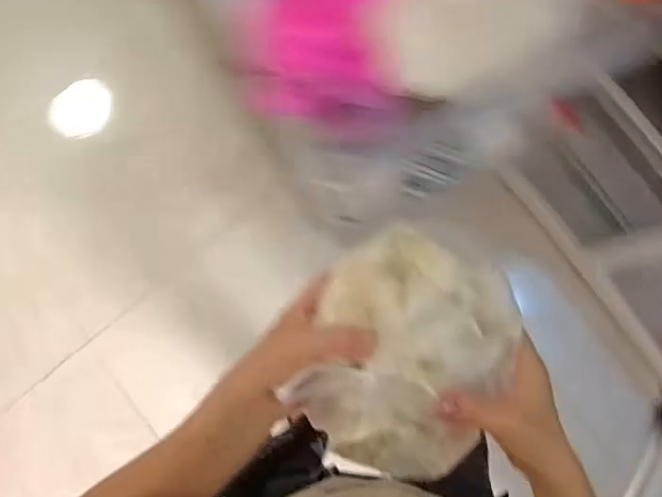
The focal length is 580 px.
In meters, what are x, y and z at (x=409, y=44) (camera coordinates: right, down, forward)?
(0.039, -0.095, 0.263)

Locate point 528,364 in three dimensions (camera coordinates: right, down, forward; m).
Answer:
(0.148, 0.089, 0.412)

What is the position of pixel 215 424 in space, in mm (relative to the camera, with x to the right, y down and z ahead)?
(-75, 122, 379)

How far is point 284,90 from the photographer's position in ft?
0.893

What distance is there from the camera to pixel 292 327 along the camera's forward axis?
41.9 centimetres

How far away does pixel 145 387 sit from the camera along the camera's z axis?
50.70 inches

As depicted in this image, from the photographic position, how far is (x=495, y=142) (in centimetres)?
51.5

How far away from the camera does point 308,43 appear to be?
26.0 cm

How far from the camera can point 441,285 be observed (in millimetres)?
394

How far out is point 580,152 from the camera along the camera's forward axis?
85.0cm

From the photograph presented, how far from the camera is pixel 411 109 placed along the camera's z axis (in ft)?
0.983

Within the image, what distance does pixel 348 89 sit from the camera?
0.275 m
